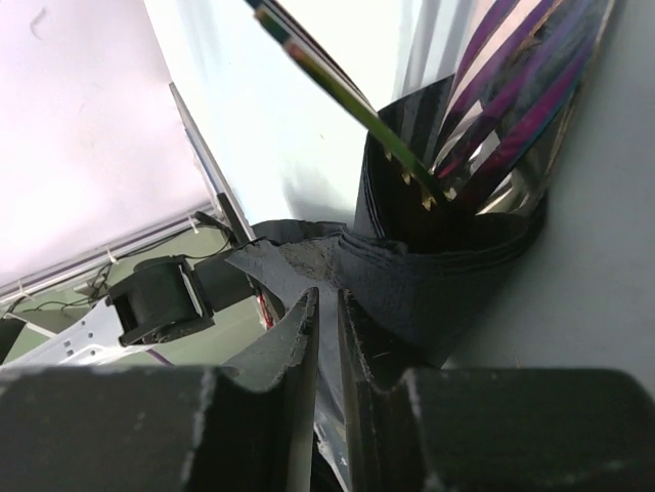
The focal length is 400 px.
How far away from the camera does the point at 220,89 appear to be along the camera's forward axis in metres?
0.257

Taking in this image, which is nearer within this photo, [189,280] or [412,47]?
[412,47]

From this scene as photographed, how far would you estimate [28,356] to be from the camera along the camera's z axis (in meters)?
0.447

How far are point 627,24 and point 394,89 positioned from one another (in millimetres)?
49

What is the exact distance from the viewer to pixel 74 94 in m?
0.526

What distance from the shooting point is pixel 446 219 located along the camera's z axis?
0.086 m

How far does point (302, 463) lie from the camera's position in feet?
0.300

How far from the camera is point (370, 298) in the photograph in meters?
0.119

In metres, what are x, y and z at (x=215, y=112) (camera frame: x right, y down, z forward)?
(-0.091, -0.106, 0.311)

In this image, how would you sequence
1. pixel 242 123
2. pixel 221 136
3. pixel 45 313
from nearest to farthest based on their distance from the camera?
pixel 242 123
pixel 221 136
pixel 45 313

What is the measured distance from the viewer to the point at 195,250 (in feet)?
2.706

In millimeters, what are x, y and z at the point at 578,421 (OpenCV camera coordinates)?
(20, 14, 32)

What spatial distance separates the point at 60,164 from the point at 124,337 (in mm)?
341

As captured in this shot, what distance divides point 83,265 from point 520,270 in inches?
33.39

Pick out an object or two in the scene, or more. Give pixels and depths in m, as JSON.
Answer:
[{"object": "napkin", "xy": [409, 278], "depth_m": 0.095}]

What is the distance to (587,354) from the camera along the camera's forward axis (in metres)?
0.065

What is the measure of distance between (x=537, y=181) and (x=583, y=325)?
24mm

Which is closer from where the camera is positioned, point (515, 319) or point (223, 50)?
point (515, 319)
